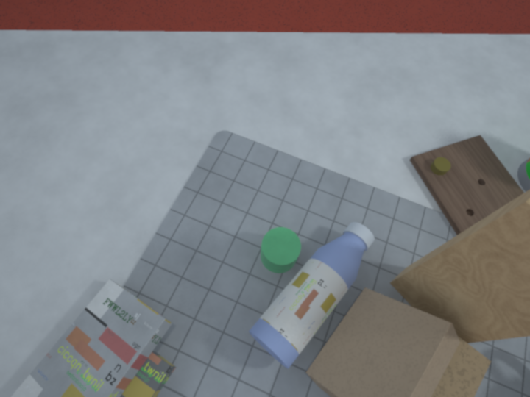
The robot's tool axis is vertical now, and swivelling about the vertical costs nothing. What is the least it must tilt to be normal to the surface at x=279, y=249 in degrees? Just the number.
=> 0
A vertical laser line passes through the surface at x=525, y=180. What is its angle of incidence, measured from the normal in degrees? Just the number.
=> 90
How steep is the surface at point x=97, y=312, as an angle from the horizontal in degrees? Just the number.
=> 18
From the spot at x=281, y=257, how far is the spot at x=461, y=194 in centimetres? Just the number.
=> 23.5
